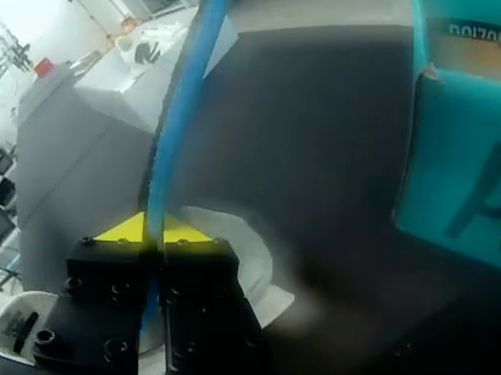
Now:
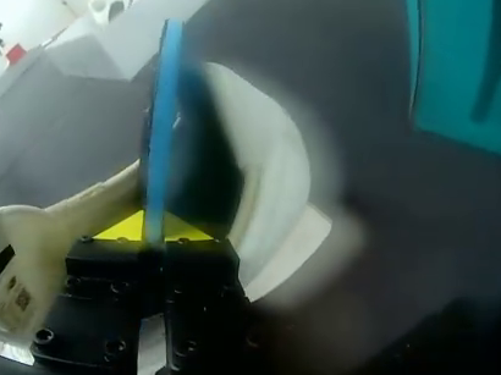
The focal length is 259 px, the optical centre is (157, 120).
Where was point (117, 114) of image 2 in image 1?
[142, 168]
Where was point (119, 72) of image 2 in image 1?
[143, 124]
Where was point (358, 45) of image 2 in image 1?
[360, 126]
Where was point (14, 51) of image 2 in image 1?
[42, 65]
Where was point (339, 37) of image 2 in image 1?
[344, 113]
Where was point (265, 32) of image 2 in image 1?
[278, 99]
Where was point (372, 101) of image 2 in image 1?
[358, 192]
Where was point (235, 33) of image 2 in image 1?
[251, 96]
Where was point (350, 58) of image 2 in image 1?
[349, 140]
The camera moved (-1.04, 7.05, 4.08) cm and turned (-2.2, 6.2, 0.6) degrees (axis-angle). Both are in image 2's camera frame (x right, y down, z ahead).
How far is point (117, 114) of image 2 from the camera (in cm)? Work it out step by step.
Match in image 1: (142, 168)
Lens distortion: small
With the camera's turn undone = (142, 168) rotated by (2.2, -6.2, -0.6) degrees = (114, 159)
Parallax in y = 159 - 114 = 45 px
Pixels from centre = 159 - 120 = 39 px
Depth = (focal length × move down - pixels from centre × move ahead) / parallax = (259 × 7.05 - 39 × 4.08) / 45 = (1825.95 - 159.12) / 45 = 1666.83 / 45 = 37.0 cm
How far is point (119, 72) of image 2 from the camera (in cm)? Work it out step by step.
Match in image 1: (143, 124)
Lens distortion: small
With the camera's turn undone = (143, 124) rotated by (2.2, -6.2, -0.6) degrees = (115, 114)
Parallax in y = 114 - 72 = 42 px
Pixels from centre = 114 - 120 = -6 px
Depth = (focal length × move down - pixels from centre × move ahead) / parallax = (259 × 7.05 - (-6) × 4.08) / 42 = (1825.95 - (-24.48)) / 42 = 1850.43 / 42 = 44.1 cm
